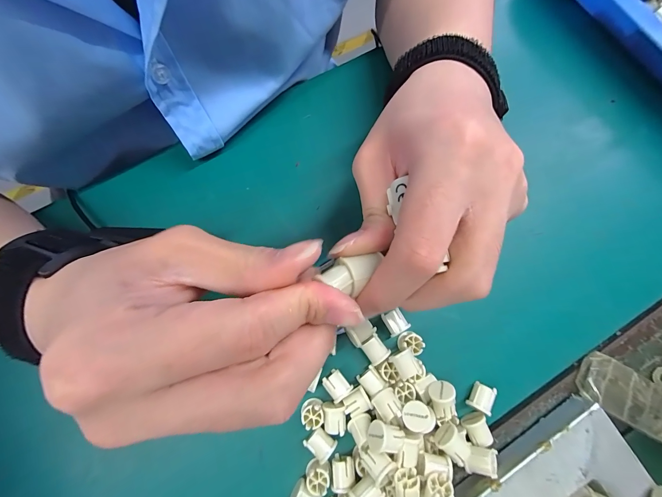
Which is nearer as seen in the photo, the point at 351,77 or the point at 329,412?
the point at 329,412

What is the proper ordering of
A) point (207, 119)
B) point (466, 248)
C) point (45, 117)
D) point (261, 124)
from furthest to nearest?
point (261, 124), point (207, 119), point (45, 117), point (466, 248)

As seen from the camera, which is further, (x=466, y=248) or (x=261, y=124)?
(x=261, y=124)

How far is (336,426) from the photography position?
0.20m

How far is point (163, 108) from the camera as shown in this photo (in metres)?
0.21

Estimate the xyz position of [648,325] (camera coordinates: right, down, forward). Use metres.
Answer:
(0.236, 0.057, 0.220)

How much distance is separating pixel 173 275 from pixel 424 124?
113 millimetres

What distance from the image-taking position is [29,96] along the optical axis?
0.535ft

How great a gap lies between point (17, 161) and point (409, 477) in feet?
0.98

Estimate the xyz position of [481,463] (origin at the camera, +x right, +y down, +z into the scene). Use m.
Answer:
(0.092, 0.129, 0.183)

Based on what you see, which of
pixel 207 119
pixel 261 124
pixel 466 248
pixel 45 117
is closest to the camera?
pixel 466 248

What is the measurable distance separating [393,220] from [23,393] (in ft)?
1.13

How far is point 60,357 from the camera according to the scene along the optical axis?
0.09 metres

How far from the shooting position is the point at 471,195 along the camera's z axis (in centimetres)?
11.1

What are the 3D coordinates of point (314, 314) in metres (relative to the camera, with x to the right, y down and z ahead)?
(-0.006, 0.024, 0.113)

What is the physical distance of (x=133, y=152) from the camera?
245 mm

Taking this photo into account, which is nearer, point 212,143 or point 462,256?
point 462,256

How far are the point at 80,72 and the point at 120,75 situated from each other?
1.9cm

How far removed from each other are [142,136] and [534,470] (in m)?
0.35

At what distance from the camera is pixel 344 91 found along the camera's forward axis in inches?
10.48

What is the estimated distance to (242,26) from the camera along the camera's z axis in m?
0.19

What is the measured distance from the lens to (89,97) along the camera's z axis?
0.589ft

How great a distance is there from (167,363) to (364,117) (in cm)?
23.2
